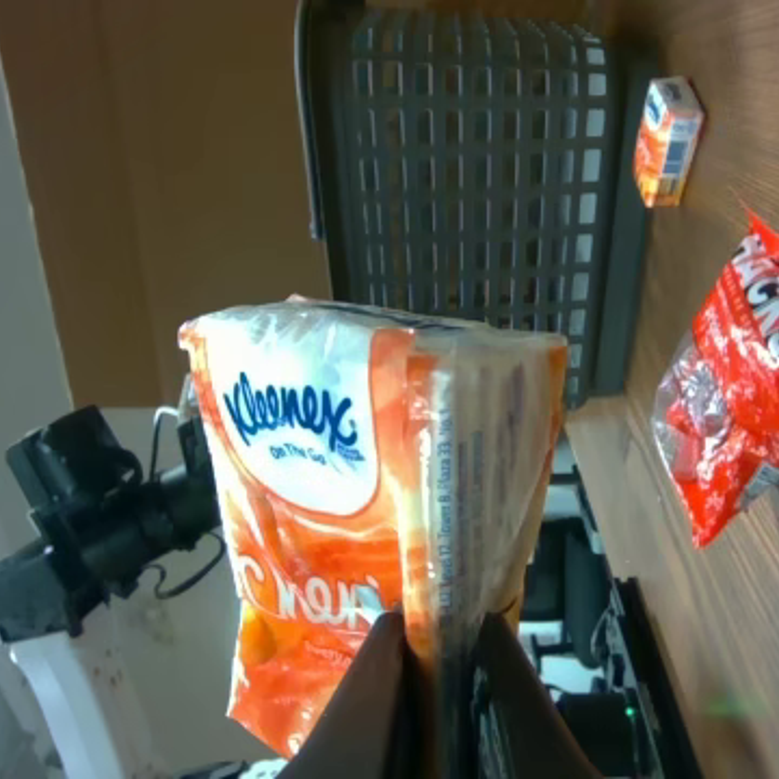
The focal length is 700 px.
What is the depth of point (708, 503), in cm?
36.4
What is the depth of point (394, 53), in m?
0.520
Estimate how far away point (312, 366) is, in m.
0.092
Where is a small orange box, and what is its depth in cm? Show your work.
Location: (674, 115)
Edges: (651, 207), (681, 78)
Apparent size = √((681 - 651)² + (207 - 78)²) = 132 px
True size ≈ 8.6 cm
Depth = focal length · true size / apparent size = 700 · 8.6 / 132 = 45.6 cm
